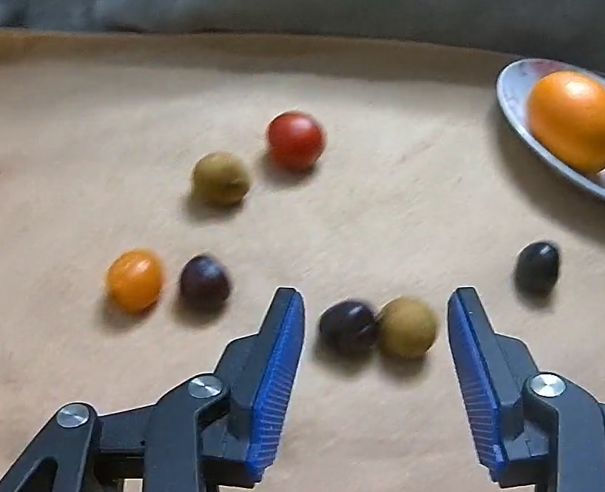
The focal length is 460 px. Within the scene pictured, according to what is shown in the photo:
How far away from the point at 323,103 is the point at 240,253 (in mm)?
133

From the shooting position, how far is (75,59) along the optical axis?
29.1 centimetres

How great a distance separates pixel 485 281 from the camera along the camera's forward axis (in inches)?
8.48

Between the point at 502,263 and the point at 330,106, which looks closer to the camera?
the point at 502,263

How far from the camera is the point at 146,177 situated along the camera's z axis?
0.239 m

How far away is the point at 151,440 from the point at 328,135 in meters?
0.231

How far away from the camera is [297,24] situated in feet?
1.005

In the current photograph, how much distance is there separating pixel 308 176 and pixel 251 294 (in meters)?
0.082

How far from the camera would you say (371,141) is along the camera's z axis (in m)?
0.275

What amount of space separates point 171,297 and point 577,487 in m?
0.175

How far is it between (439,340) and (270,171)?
0.423 ft

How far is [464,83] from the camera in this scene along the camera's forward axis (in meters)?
0.328

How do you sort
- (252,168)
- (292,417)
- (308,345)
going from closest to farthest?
(292,417) → (308,345) → (252,168)

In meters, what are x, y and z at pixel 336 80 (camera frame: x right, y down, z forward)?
(0.023, -0.119, 0.313)

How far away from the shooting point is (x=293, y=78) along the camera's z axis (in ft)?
1.016

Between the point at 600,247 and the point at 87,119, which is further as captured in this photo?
the point at 87,119

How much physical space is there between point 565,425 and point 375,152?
22.5cm

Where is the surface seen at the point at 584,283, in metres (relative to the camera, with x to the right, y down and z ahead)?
(0.154, 0.026, 0.217)

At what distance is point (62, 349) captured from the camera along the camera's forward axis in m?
0.171

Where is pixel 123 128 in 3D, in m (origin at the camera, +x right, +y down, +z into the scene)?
(-0.113, -0.068, 0.261)

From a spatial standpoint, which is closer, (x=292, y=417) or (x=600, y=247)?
(x=292, y=417)

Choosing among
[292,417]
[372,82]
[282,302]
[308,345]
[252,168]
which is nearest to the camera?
[282,302]

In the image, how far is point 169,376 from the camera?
6.78 inches
